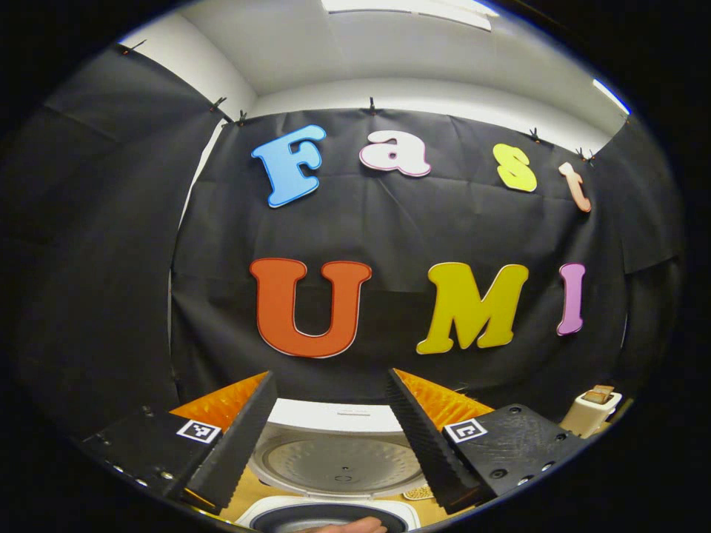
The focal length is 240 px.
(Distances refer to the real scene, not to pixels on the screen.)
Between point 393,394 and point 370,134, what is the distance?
79.0 cm

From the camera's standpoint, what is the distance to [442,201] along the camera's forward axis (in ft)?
1.974

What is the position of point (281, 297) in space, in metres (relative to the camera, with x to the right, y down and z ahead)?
(-0.180, 0.088, 0.554)

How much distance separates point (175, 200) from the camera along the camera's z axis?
0.523 m

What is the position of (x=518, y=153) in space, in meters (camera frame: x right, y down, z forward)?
(0.625, -0.483, 0.637)

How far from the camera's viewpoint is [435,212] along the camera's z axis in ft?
1.955

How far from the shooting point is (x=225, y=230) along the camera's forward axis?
0.587 m

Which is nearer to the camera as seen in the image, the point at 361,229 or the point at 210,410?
the point at 210,410

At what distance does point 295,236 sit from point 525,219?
2.264 feet

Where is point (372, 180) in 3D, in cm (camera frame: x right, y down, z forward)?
(5.2, -27.5, 62.4)

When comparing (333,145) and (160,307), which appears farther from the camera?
(333,145)

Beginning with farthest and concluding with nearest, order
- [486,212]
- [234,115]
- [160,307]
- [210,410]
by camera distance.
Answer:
[234,115] > [486,212] > [160,307] > [210,410]

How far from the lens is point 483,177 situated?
2.022 feet

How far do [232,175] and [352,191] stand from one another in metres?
0.397

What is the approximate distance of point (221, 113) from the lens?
628 mm

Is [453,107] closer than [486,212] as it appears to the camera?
No

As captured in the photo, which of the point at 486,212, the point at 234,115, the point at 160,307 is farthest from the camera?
the point at 234,115

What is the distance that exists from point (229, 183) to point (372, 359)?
71.0 centimetres

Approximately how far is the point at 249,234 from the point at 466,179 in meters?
0.657

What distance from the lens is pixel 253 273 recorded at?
22.22 inches

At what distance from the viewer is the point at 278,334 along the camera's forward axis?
0.535m

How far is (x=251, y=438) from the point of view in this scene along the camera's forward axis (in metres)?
0.075

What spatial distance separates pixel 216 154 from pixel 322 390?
0.913 meters
